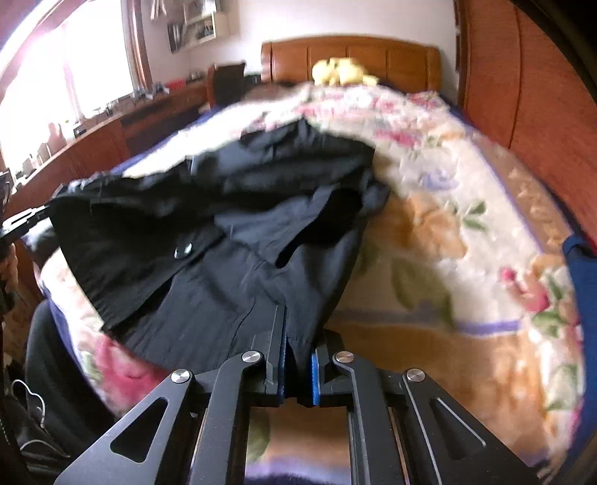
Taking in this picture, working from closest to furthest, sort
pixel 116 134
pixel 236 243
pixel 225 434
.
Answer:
pixel 225 434 → pixel 236 243 → pixel 116 134

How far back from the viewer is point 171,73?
4.783ft

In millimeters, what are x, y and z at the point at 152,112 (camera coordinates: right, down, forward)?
(-985, -977, 1168)

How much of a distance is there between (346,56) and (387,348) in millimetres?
1914

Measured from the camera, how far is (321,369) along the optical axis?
0.082 metres

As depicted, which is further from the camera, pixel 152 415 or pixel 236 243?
pixel 236 243

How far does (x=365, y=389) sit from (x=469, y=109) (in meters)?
1.525

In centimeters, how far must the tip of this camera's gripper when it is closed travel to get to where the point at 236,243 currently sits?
19.0

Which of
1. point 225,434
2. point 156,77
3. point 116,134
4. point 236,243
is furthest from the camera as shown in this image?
point 156,77

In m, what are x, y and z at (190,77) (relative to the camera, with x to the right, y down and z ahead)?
(-1.045, -1.750, 1.648)

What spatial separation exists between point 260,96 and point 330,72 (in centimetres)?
52.8

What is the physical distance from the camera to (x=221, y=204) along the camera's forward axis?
34.1 cm

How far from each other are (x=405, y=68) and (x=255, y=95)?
114.9 centimetres

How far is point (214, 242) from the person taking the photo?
30.3 centimetres

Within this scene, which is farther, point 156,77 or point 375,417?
point 156,77

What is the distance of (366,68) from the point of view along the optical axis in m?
1.279

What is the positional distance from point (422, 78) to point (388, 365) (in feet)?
6.290

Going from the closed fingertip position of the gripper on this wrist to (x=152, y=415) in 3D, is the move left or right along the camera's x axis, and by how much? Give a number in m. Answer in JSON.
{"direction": "left", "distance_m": 0.048}

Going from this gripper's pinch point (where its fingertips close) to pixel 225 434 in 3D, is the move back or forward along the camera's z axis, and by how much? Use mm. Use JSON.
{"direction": "back", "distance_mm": 82}

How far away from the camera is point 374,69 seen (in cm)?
126.3

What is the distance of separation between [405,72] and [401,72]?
3.3 centimetres

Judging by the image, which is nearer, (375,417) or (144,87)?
(375,417)

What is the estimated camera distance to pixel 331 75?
123.1 cm

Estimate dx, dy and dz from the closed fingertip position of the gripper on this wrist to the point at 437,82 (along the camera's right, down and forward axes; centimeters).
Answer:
(105.2, -132.2, 102.5)

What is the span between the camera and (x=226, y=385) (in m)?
0.067

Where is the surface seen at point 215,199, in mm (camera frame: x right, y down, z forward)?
(-125, -86, 341)

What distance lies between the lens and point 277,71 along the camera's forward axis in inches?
57.74
